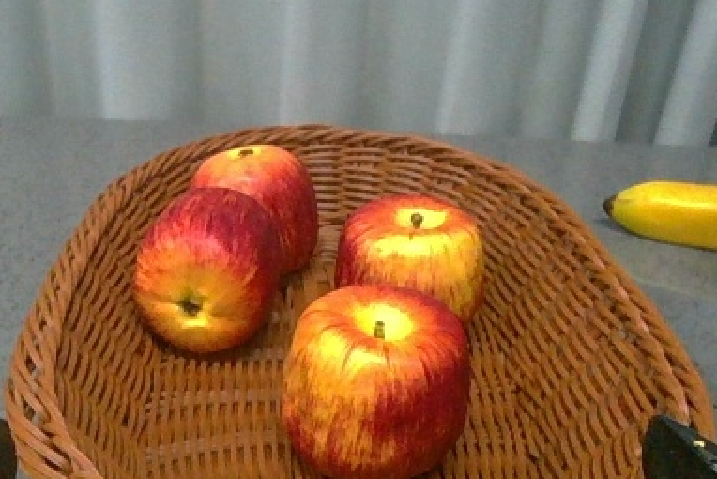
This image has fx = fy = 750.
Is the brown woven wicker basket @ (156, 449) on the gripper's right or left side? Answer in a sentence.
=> For alignment with the brown woven wicker basket @ (156, 449), the direction of travel is left.
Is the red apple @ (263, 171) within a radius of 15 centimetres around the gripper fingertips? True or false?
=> false
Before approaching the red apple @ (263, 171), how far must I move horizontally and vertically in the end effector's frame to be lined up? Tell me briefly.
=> The gripper should go 0.1 centimetres left and 7.6 centimetres down.
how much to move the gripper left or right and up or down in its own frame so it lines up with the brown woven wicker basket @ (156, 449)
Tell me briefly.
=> The gripper should go 4.5 centimetres left and 13.8 centimetres down.
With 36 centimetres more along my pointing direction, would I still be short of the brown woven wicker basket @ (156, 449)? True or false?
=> false
